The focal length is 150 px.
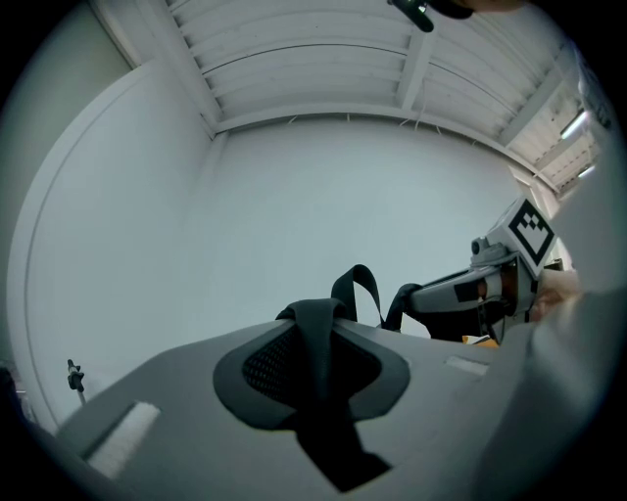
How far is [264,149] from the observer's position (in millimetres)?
1244

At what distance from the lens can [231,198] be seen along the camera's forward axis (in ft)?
3.613

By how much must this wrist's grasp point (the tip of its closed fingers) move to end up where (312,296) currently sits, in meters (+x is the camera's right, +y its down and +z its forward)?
(-0.007, 0.245, 0.759)

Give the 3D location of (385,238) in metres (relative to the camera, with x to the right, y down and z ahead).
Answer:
(0.496, -0.065, 0.934)

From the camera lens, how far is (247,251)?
968 mm

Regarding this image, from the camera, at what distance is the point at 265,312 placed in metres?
0.854

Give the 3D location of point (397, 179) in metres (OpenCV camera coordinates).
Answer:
(0.701, -0.563, 1.054)

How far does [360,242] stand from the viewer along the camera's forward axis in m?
0.940

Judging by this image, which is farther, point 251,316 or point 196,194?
point 196,194

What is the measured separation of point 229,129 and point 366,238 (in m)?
1.904

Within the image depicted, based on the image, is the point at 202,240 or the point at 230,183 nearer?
the point at 202,240

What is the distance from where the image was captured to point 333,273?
898 millimetres

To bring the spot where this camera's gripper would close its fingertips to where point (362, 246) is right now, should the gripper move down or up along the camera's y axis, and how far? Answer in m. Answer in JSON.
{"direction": "up", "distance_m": 0.065}

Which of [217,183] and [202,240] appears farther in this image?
[217,183]

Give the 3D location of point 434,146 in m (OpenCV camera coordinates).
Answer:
(1.349, -1.122, 1.153)

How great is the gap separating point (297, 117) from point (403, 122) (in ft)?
4.015

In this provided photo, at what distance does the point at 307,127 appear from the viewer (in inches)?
50.89

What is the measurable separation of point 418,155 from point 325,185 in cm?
103.9

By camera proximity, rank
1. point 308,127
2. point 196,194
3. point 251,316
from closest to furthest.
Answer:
point 251,316 → point 196,194 → point 308,127

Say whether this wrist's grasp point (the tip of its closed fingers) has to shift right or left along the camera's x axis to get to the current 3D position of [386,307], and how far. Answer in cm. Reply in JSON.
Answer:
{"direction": "right", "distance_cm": 45.1}

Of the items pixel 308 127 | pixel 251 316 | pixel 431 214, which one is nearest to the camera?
pixel 251 316

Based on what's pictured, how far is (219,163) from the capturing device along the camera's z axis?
4.062 ft

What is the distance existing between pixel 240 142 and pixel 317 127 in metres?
0.842

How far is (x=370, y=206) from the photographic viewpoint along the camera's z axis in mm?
1002

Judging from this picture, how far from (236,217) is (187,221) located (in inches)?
18.99

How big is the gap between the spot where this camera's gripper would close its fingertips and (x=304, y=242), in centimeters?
86.1

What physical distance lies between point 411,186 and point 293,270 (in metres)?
1.147
